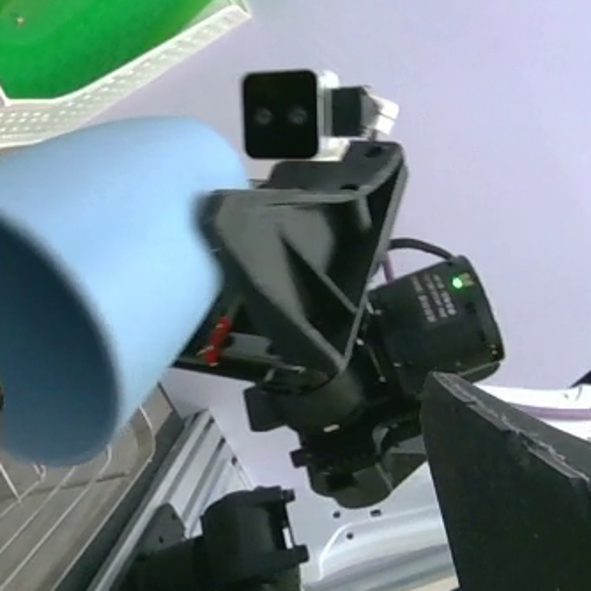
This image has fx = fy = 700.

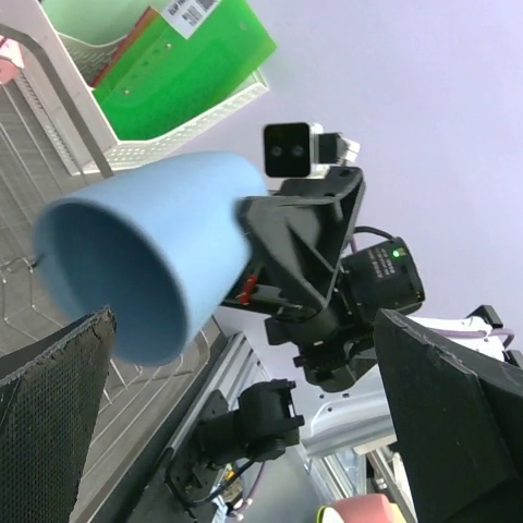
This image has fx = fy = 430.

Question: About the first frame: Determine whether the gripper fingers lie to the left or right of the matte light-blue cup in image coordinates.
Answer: right

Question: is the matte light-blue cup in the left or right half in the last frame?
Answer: left

